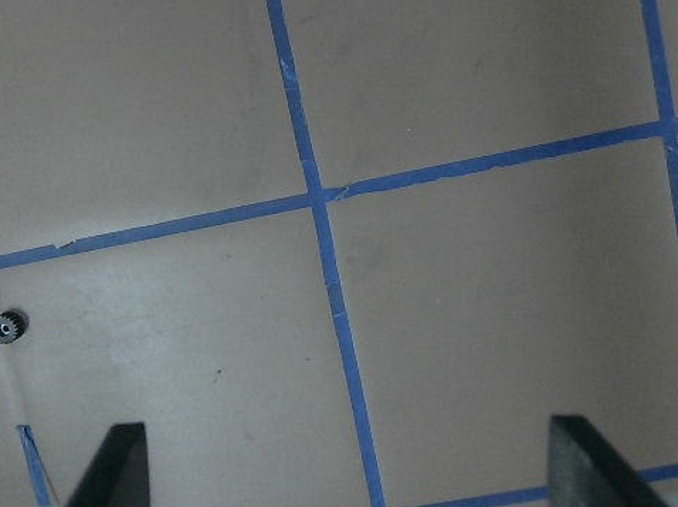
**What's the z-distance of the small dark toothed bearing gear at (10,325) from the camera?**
47cm

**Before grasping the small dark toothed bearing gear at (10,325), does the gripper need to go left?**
Yes

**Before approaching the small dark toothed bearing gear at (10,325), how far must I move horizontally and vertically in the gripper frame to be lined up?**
Left by 22cm and down by 7cm

